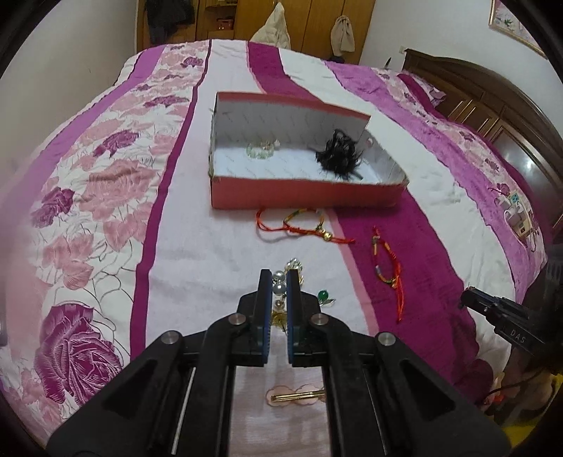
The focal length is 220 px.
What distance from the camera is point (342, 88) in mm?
870

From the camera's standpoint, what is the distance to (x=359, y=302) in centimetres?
19.0

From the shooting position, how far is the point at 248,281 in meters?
0.189

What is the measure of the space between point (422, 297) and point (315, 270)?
13.9 centimetres

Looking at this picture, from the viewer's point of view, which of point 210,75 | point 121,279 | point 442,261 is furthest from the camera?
point 210,75

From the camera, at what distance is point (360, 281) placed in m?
0.207

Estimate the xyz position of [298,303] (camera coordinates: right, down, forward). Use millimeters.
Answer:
(9, 34, 87)

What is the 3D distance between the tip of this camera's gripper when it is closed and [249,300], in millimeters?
40

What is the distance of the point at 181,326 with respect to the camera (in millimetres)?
150

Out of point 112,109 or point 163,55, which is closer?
point 112,109

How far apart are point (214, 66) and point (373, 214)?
924mm

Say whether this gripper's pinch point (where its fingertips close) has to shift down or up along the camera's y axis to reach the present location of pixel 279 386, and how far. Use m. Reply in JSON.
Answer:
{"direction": "down", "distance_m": 0.093}

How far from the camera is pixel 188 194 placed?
243mm

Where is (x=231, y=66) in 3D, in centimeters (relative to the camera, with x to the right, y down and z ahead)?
(-21.2, -71.5, 77.4)

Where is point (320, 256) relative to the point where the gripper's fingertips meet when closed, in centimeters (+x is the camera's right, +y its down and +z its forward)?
(4.4, -0.1, 8.9)

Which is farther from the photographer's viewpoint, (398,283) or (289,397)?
(398,283)

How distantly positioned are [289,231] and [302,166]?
0.432ft

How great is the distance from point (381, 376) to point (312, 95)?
76.2 centimetres

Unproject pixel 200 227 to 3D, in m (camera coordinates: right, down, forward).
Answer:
(-0.081, 0.004, 0.217)

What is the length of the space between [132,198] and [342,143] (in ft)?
1.021

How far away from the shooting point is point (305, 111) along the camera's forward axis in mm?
320

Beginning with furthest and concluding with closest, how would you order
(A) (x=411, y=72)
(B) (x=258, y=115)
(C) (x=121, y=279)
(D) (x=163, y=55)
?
(A) (x=411, y=72) > (D) (x=163, y=55) > (B) (x=258, y=115) > (C) (x=121, y=279)

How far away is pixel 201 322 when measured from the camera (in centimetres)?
15.6

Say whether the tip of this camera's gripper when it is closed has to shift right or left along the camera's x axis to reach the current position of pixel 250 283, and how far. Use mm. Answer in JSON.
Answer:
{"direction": "left", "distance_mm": 24}

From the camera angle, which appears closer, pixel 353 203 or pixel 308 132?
pixel 353 203

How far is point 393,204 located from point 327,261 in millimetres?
168

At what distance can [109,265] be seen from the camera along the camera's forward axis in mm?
164
